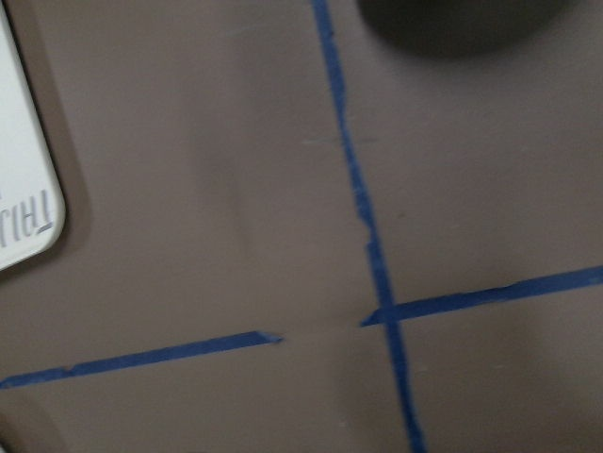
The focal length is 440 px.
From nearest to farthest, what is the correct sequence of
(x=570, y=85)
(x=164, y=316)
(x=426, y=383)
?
(x=570, y=85) → (x=426, y=383) → (x=164, y=316)

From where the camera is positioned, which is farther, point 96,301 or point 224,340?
point 96,301

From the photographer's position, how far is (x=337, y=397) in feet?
0.935

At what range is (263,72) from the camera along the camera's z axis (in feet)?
0.949

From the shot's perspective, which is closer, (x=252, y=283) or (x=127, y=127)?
(x=252, y=283)

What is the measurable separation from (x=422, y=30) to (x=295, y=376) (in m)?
0.232

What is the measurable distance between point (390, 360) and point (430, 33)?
0.656ft

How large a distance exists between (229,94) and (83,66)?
12.7 cm

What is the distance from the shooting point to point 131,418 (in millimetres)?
335

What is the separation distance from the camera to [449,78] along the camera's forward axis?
0.255m

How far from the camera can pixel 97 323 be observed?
34.0 centimetres

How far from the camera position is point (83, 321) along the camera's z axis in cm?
34.4

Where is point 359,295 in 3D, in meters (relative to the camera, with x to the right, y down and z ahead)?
(0.036, 0.045, 0.277)

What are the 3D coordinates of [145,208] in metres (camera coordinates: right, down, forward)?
(-0.116, -0.013, 0.322)

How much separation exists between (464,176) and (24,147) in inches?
13.21

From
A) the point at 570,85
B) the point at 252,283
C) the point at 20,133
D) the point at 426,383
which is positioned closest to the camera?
the point at 570,85

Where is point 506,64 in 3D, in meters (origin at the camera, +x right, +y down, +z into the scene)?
(0.115, -0.091, 0.246)

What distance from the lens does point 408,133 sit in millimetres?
264

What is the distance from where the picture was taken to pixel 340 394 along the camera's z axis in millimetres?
284

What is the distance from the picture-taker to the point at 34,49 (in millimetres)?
346

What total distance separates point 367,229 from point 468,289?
0.069 meters

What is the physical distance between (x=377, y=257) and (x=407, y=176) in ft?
0.175
